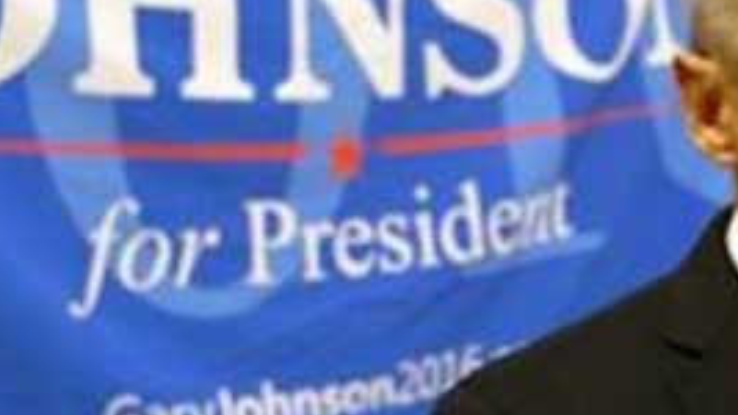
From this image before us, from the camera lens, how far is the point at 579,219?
214cm

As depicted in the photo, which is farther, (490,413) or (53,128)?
(53,128)

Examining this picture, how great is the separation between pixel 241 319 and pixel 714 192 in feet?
2.99

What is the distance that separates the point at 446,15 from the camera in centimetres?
198

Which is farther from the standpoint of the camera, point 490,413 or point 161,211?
point 161,211

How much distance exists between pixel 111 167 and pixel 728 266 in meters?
0.93

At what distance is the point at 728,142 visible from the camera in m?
0.92

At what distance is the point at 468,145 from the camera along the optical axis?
2009mm

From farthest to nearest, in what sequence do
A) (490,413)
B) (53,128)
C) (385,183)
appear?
(385,183) > (53,128) > (490,413)

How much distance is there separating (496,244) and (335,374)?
320mm

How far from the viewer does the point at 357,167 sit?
1.90 m

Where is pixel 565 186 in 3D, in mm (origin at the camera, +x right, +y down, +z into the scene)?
(295, -32, 2126)

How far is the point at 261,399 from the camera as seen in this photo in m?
1.82

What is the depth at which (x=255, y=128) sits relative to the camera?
1.80m

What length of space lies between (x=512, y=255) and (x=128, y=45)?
0.69 metres

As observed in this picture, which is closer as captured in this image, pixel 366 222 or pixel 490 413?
pixel 490 413

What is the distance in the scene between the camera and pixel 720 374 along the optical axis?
0.89 m

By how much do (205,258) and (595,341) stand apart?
2.99 ft

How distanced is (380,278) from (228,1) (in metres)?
0.44

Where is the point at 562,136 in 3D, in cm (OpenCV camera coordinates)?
(29, -11, 211)

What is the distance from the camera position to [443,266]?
200 cm

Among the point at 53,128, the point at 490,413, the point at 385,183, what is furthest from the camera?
the point at 385,183

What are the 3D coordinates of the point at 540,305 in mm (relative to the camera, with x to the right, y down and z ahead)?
(252, 143, 2099)
